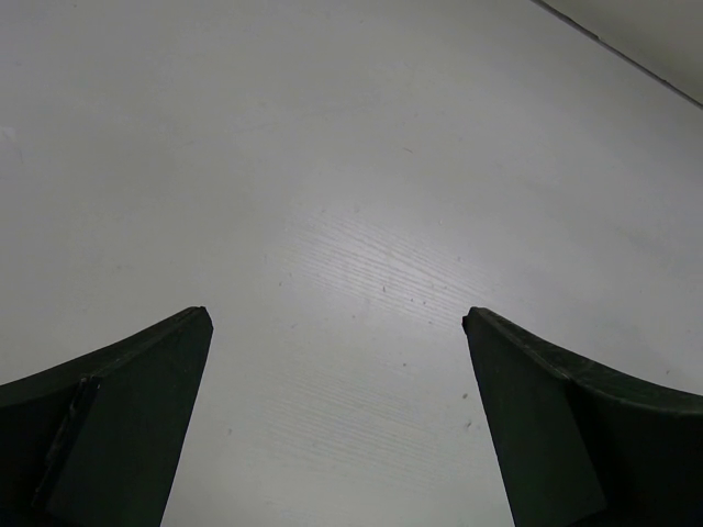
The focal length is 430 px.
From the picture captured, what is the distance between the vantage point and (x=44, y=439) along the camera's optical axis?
0.071 meters

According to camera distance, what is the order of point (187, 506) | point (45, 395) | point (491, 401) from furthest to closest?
point (187, 506) → point (491, 401) → point (45, 395)

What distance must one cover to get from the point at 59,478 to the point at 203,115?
1.193 feet

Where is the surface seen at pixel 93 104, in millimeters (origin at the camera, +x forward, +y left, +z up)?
(355, 218, 138)

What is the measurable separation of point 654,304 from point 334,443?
0.417 metres

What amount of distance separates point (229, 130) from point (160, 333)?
31.4cm

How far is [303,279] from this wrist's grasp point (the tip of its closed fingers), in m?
0.239

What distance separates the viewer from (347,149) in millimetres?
421

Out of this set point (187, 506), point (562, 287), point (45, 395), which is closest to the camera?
point (45, 395)

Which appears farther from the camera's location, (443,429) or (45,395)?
(443,429)

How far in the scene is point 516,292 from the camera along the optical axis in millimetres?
453

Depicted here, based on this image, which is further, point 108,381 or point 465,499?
point 465,499

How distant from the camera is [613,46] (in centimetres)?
57.5

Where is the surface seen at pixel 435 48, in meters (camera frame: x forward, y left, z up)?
(0.476, -0.090, 0.246)

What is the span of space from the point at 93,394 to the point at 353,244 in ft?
1.079

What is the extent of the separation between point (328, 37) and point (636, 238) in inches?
16.91

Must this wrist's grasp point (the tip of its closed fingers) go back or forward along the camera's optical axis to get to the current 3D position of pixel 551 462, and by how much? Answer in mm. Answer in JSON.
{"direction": "back", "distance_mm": 61}

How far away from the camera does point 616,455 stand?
0.216 feet

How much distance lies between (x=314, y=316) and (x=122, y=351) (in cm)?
28.3

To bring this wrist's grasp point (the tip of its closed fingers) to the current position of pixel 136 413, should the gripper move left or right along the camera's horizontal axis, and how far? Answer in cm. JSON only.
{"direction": "left", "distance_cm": 4.5}

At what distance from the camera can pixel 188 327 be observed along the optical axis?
0.428 ft

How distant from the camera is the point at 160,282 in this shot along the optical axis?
34.8cm

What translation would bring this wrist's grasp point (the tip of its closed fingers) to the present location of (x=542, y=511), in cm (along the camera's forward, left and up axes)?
(-5.7, -4.7, -3.7)

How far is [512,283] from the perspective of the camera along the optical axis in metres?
0.453

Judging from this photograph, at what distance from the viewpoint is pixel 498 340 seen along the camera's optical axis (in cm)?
12.0

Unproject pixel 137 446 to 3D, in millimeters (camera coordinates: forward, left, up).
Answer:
(101, 51, -42)

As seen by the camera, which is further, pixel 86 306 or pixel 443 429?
pixel 443 429
